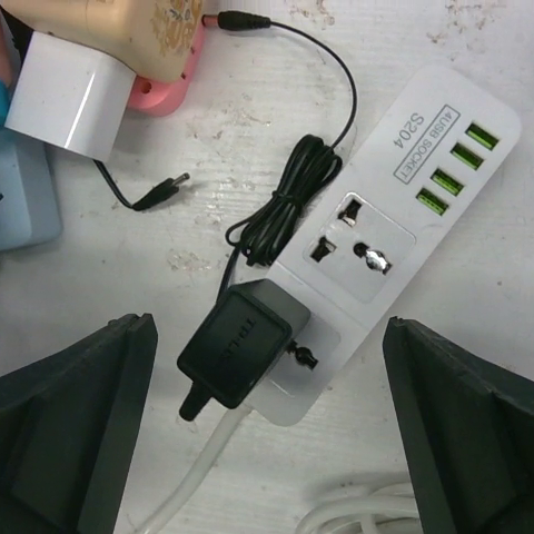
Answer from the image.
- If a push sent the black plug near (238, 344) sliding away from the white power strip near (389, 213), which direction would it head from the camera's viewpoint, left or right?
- Left
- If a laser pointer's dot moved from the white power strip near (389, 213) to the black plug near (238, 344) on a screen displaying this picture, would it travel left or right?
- Left
